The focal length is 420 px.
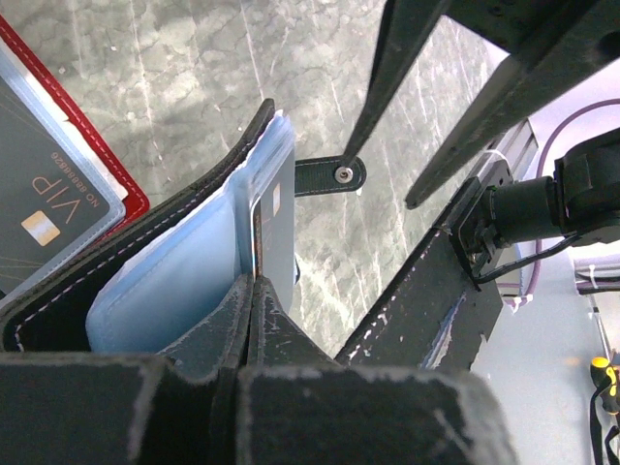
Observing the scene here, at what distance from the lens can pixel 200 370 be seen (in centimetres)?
6.8

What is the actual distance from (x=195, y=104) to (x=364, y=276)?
161mm

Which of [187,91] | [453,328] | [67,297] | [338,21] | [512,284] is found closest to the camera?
[67,297]

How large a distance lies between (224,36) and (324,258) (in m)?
0.145

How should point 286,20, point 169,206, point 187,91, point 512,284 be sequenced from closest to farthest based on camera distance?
1. point 169,206
2. point 187,91
3. point 286,20
4. point 512,284

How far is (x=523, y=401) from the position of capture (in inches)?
18.05

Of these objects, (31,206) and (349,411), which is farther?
(31,206)

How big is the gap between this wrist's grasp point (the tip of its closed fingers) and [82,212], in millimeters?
74

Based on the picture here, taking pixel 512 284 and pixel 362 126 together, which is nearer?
pixel 362 126

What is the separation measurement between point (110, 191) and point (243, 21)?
0.485 ft

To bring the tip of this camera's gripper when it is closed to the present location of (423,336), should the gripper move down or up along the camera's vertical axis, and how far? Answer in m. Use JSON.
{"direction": "down", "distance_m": 0.064}

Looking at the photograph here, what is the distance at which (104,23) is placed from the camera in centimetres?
18.4

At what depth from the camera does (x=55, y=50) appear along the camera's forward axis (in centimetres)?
16.6

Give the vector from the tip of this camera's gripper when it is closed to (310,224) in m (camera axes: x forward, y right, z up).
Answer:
(0.116, 0.019, 0.024)

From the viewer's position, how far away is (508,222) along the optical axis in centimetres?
43.9

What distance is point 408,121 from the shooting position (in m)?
0.387

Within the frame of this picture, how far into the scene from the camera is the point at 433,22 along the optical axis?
0.449 feet

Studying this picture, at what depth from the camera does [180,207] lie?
11.0cm

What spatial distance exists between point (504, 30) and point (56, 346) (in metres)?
0.187

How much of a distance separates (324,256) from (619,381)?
704 millimetres

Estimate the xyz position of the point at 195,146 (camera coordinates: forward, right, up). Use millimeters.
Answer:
(210, -59, 44)

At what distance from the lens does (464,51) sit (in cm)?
53.3

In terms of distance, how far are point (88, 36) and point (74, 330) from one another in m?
0.149

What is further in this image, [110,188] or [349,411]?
[110,188]

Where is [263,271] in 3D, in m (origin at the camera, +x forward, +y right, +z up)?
(0.145, -0.016, -0.014)

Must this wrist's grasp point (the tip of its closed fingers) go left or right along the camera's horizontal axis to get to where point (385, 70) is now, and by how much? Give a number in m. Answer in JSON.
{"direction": "right", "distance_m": 0.045}

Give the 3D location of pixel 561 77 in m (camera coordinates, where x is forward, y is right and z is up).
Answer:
(0.134, 0.076, 0.047)
